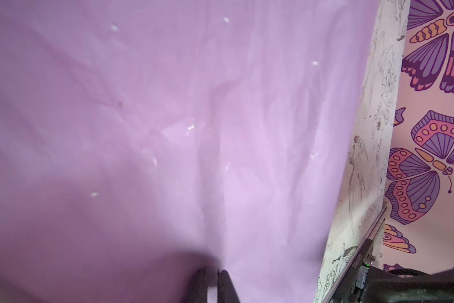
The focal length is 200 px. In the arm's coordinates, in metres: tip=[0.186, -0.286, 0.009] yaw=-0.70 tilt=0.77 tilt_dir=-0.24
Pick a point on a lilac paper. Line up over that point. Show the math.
Lilac paper: at (154, 120)
Where the gripper would land: (209, 282)
Offset right in the image ~ -0.028 m
Offset up in the image ~ 0.069 m
Image right, in the arm's axes = (cos(yaw), sin(yaw)) = (cos(-0.70), sin(-0.70)) = (0.765, -0.644)
Image up, in the arm's axes = (-sin(yaw), cos(yaw)) = (0.644, 0.765)
Move = offset right * image right + offset up * image up = -0.028 * (0.765, -0.644) + 0.069 * (0.644, 0.765) = (0.023, 0.071) m
New position = tip + move = (0.186, -0.286) + (0.023, 0.071) = (0.209, -0.215) m
Length of the move = sqrt(0.023**2 + 0.071**2) = 0.075 m
Lined up already (within 0.02 m)? 0.075 >= 0.02, so no
